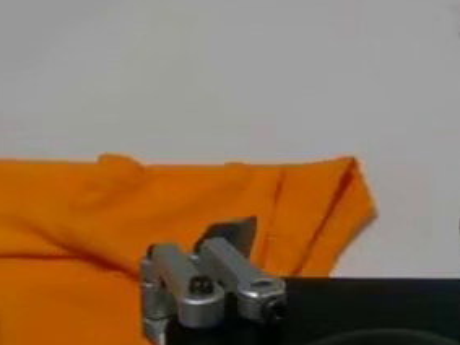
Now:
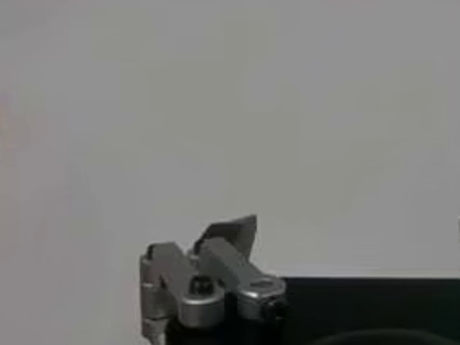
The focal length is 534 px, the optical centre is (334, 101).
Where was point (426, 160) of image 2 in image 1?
[399, 207]
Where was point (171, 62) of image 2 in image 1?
[166, 95]
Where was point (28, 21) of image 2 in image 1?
[34, 46]
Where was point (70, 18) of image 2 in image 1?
[74, 45]
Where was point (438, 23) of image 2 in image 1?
[422, 70]
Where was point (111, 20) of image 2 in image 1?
[113, 49]
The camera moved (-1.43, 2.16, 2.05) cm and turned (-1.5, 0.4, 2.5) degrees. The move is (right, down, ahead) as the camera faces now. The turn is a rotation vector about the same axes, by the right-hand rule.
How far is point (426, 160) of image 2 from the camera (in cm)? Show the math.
Same point in image 1: (399, 207)
Lens distortion: small
Corrected for the turn = (399, 207) rotated by (1.5, -0.4, -2.5) degrees = (399, 190)
Shift in y = 190 - 160 = 30 px
Pixels from centre = 190 - 101 = 89 px
Depth = (focal length × move down - pixels from centre × move ahead) / shift = (534 × 2.16 - 89 × 2.05) / 30 = (1153.44 - 182.45) / 30 = 970.99 / 30 = 32.4 cm
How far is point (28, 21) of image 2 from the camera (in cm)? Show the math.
Same point in image 1: (34, 46)
Lens distortion: small
Corrected for the turn = (34, 46) rotated by (1.5, -0.4, -2.5) degrees = (26, 45)
Shift in y = 45 - 21 = 24 px
Pixels from centre = 45 - 101 = -56 px
Depth = (focal length × move down - pixels from centre × move ahead) / shift = (534 × 2.16 - (-56) × 2.05) / 24 = (1153.44 - (-114.8)) / 24 = 1268.24 / 24 = 52.8 cm
